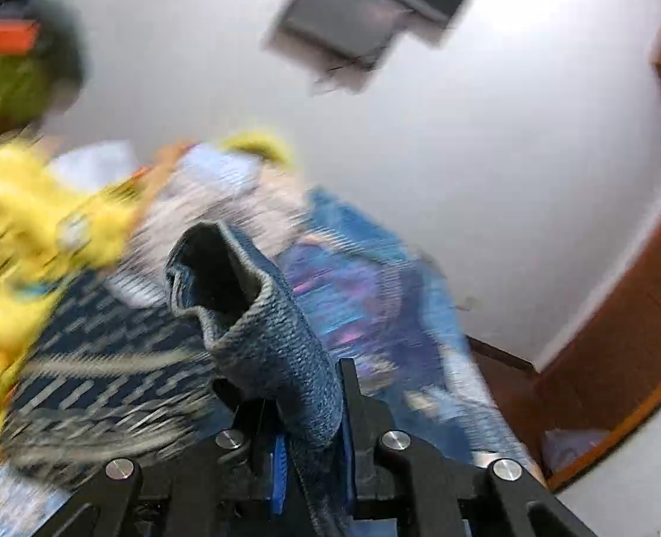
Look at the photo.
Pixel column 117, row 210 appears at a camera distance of 44.3 cm.
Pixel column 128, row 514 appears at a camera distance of 4.9 cm.
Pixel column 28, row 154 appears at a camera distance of 36.8 cm.
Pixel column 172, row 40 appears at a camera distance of 111.6 cm.
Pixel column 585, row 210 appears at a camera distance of 161.3 cm.
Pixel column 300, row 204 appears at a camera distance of 71.1 cm.
